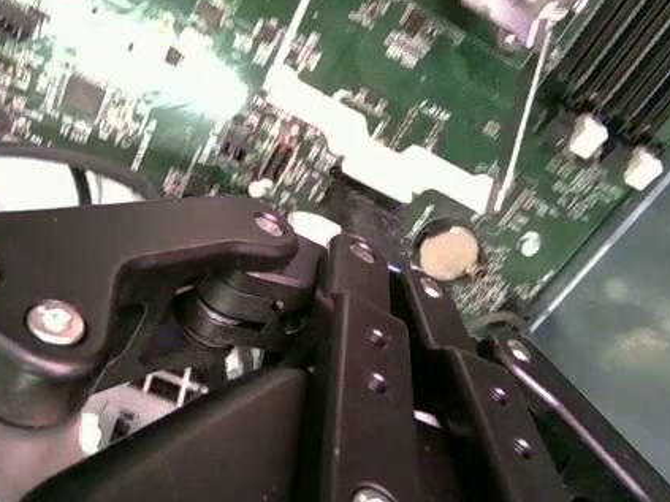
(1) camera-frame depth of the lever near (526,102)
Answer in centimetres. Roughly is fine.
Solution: about 19 centimetres
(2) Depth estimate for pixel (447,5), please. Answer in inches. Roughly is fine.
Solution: about 7 inches
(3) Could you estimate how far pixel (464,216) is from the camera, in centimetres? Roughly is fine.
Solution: about 21 centimetres
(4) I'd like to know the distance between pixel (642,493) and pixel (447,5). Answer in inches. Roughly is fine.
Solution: about 5 inches
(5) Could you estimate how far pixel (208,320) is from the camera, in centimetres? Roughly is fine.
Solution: about 11 centimetres
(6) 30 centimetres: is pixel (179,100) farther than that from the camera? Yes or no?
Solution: no
